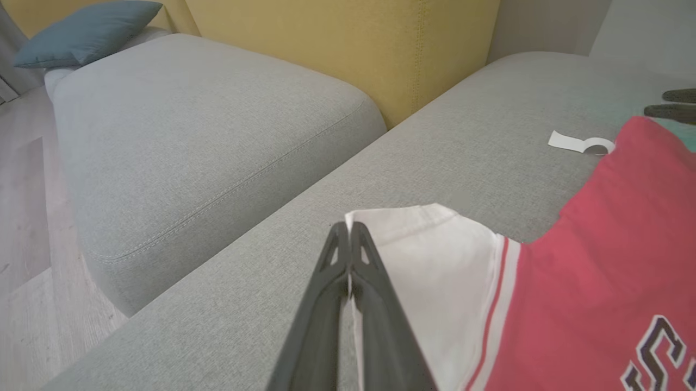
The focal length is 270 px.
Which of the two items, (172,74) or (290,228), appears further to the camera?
(172,74)

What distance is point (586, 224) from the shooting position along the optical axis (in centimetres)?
20.7

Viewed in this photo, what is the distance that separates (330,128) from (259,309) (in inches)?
13.37

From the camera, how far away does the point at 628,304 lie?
0.549ft

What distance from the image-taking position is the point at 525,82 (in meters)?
0.41

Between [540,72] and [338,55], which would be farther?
[338,55]

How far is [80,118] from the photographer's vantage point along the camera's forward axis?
589 mm

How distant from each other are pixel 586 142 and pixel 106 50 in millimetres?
1489

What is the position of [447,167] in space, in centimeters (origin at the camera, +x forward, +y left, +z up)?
(29.0, -10.8, 4.3)

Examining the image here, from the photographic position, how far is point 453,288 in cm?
17.6

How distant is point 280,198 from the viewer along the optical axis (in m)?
0.42

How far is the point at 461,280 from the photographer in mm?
179

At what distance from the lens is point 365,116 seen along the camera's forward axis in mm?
514

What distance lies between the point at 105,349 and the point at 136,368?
2.23 inches

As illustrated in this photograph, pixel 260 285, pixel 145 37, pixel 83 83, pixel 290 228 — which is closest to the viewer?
pixel 260 285

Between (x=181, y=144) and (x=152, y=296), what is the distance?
9.32 inches

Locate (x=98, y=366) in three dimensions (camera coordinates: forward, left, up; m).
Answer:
(0.212, 0.212, -0.136)

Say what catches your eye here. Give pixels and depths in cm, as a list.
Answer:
- yellow backrest [348,54]: 56.3 cm
- blue pillow [87,33]: 95.6 cm
